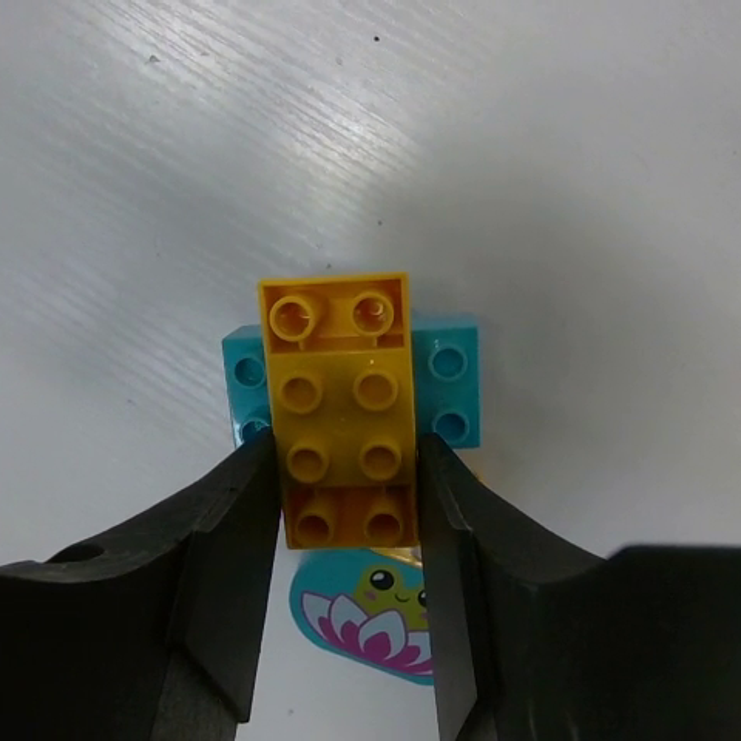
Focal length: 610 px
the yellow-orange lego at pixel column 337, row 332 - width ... 31 millimetres.
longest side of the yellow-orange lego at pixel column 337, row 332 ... 61 millimetres.
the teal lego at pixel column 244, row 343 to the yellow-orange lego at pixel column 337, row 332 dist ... 29 millimetres.
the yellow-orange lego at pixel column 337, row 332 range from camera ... 132 millimetres.
